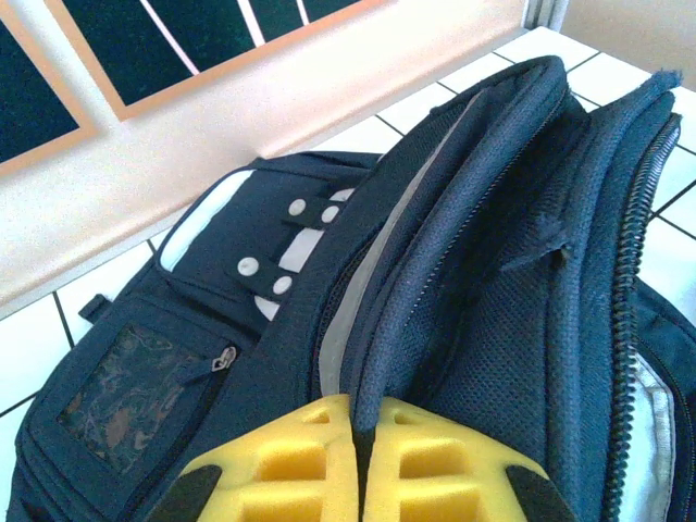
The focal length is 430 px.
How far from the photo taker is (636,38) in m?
0.557

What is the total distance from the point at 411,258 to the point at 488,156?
0.026 metres

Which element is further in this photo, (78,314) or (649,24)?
(649,24)

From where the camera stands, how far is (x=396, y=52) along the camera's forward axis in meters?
0.537

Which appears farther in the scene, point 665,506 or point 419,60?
point 419,60

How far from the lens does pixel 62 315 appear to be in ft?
1.320

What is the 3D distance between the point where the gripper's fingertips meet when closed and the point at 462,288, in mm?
37

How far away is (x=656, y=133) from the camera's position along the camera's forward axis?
0.089 meters

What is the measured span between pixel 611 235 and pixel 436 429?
5.0cm

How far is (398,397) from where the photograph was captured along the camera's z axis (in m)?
0.088

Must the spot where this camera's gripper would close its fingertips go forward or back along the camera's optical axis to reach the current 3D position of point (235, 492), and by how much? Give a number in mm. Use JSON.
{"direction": "back", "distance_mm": 36}

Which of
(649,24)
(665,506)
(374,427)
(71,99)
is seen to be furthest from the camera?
(649,24)

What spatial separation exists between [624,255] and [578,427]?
1.32 inches

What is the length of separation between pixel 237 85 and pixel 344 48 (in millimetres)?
134

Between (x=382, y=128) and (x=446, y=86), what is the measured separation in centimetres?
11.3

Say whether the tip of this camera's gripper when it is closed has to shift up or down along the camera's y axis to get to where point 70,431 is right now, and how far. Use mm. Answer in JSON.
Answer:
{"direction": "down", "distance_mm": 86}

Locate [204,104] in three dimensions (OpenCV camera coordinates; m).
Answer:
(-0.143, -0.161, 0.435)

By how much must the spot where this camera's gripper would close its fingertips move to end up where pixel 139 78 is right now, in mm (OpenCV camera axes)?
(-188, -201, 291)

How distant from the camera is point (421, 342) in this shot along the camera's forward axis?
0.297 ft

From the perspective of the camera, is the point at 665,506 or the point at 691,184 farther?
the point at 691,184

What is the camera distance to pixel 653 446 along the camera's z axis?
0.265 meters

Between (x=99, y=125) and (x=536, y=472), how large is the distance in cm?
44.1

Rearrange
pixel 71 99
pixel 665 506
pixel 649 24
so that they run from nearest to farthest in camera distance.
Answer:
pixel 665 506 → pixel 71 99 → pixel 649 24

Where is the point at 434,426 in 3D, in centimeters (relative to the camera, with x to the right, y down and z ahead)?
(1.6, 2.9, 7.7)

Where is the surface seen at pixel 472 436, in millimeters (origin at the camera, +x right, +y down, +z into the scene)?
(22, 30, 74)

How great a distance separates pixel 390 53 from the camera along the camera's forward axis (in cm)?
53.2

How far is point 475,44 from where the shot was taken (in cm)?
60.6
